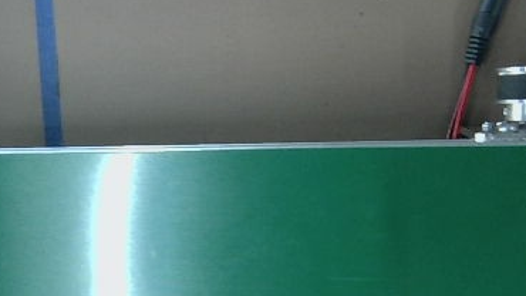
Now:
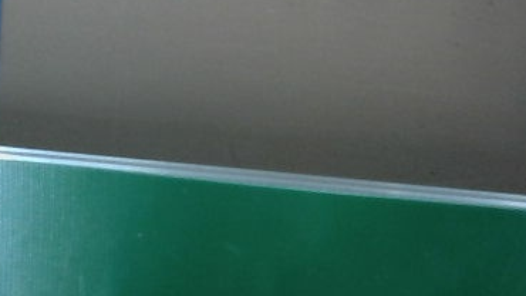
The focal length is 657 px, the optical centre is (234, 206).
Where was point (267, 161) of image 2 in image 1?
[227, 140]
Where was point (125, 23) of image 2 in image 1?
[129, 64]
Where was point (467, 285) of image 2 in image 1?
[299, 197]
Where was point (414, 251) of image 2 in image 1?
[264, 180]
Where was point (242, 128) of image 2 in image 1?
[208, 120]
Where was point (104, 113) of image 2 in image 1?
[123, 121]
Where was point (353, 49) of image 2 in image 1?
[272, 59]
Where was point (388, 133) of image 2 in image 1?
[304, 111]
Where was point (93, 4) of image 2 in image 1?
[109, 55]
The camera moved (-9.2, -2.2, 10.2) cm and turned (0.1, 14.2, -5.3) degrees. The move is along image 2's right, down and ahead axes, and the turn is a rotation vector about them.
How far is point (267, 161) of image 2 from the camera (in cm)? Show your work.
Match in image 1: (227, 140)
Lens distortion: small
Corrected for the turn = (227, 140) rotated by (-0.1, -14.2, 5.3) degrees = (67, 131)
Disparity in x = 67 - 267 = -200 px
Pixels from centre = 67 - 234 = -167 px
Depth = (focal length × move right - pixels from centre × move ahead) / disparity = (657 × (-9.2) - (-167) × 10.2) / (-200) = (-6044.4 - (-1703.4)) / (-200) = -4341 / (-200) = 21.7 cm
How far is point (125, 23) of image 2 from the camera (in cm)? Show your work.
Match in image 1: (129, 64)
Lens distortion: small
Corrected for the turn = (129, 64) rotated by (-0.1, -14.2, 5.3) degrees = (-33, 37)
Disparity in x = -33 - 125 = -158 px
Pixels from centre = -33 - 234 = -267 px
Depth = (focal length × move right - pixels from centre × move ahead) / disparity = (657 × (-9.2) - (-267) × 10.2) / (-158) = (-6044.4 - (-2723.4)) / (-158) = -3321 / (-158) = 21.0 cm
